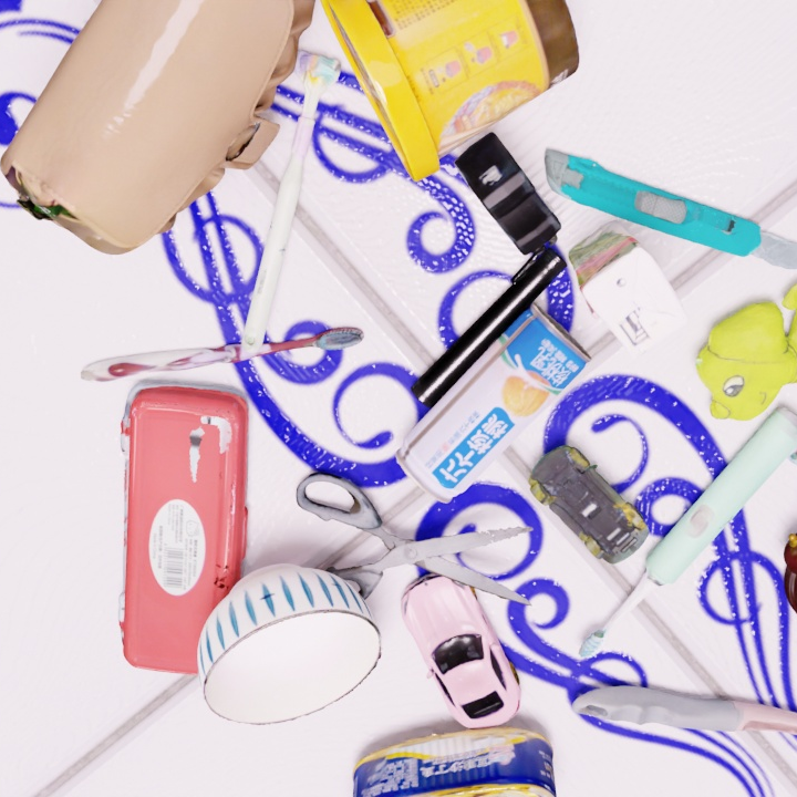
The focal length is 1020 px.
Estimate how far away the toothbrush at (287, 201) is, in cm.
63.5
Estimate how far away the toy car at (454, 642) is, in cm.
71.2
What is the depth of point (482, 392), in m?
0.63
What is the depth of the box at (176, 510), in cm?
68.7
